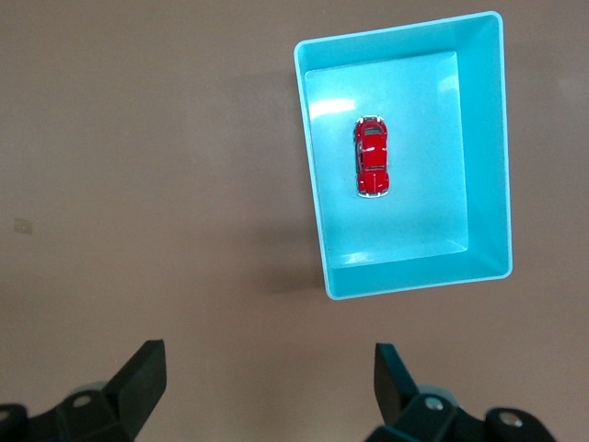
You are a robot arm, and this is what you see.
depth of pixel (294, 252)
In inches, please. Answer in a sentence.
It's 21.7 inches away.

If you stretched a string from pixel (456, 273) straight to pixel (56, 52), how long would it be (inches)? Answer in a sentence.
The distance is about 25.5 inches.

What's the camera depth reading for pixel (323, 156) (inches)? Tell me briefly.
About 20.8 inches from the camera.

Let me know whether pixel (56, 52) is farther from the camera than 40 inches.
No

